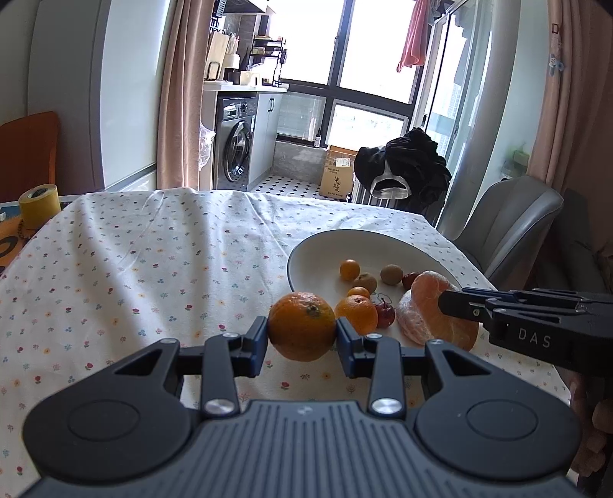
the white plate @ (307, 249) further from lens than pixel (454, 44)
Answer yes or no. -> No
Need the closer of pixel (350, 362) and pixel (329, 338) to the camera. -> It looks like pixel (350, 362) is nearer.
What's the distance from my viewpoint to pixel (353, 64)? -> About 222.6 cm.
